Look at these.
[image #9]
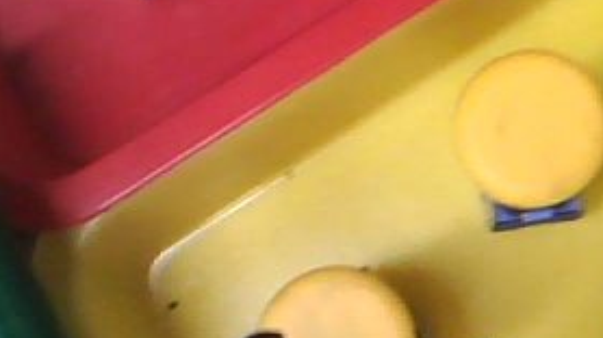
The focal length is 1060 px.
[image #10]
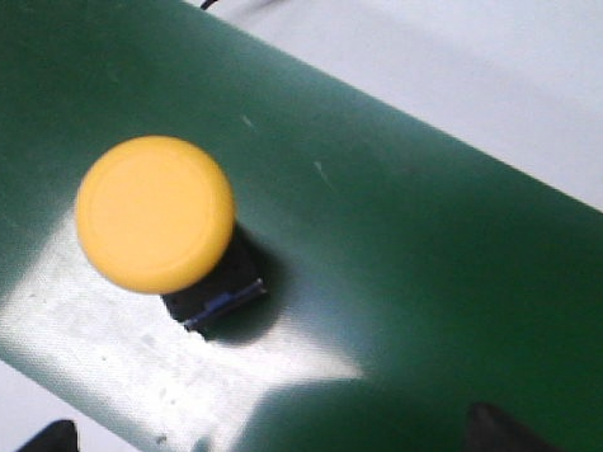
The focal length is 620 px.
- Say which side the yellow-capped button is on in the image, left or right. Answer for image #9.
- right
